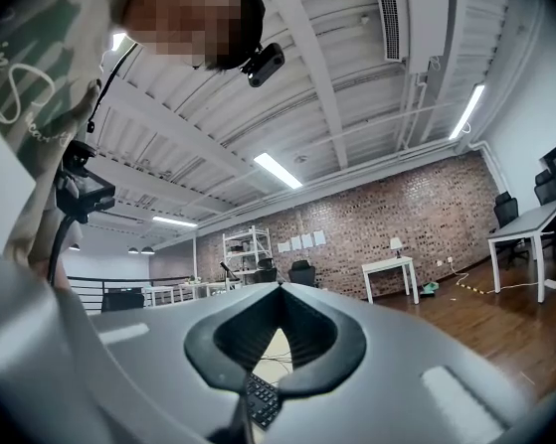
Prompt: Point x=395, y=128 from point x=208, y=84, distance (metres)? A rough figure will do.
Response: 2.9 m.

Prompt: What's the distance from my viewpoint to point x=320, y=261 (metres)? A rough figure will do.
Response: 3.0 m.

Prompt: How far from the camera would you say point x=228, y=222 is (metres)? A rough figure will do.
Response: 4.2 m.

